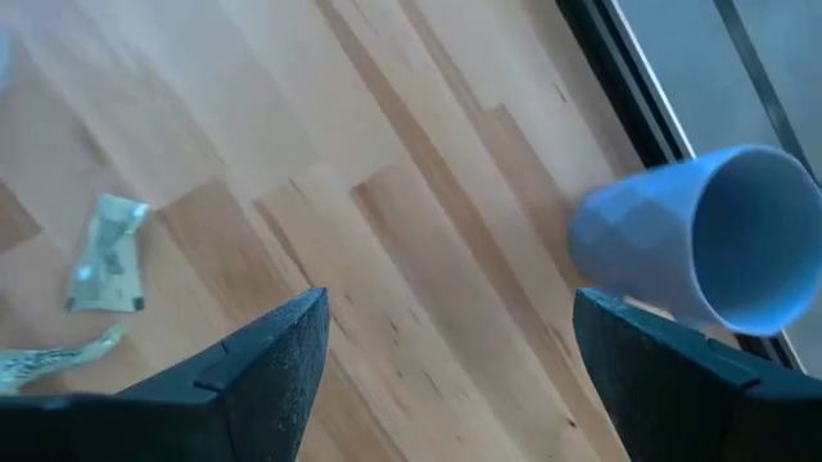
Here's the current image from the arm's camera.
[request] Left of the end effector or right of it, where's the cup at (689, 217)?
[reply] right
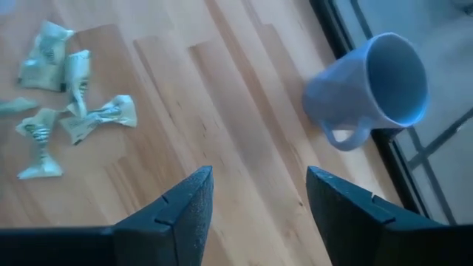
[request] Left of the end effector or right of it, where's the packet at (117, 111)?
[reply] left
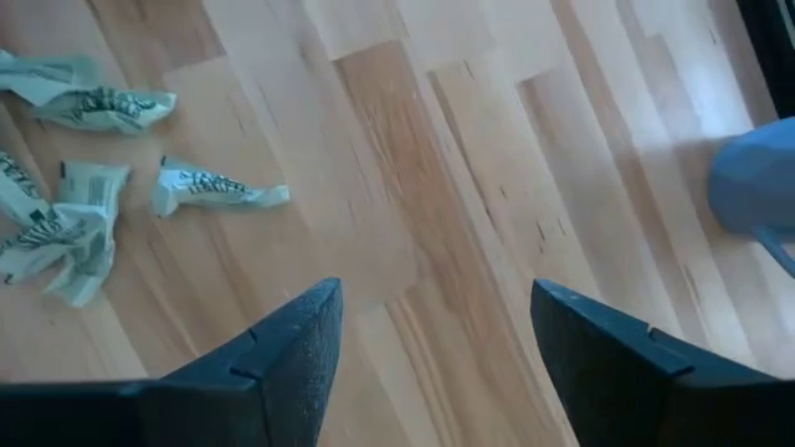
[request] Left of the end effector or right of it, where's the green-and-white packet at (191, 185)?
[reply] left
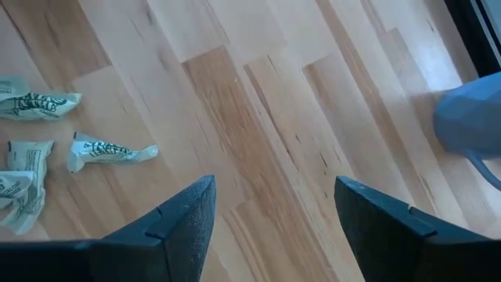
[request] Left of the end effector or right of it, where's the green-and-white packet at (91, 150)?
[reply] left
